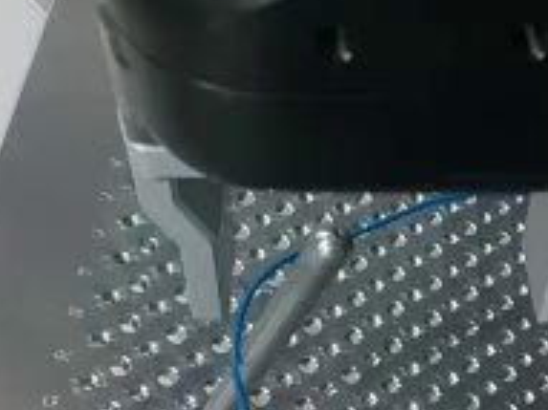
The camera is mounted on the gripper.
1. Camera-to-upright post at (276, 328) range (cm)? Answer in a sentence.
I'd estimate 26.7 centimeters.
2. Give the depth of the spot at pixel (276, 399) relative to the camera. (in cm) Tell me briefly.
37.2 centimeters, roughly.
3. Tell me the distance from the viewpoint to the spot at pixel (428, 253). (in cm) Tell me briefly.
Depth: 44.2 centimeters.
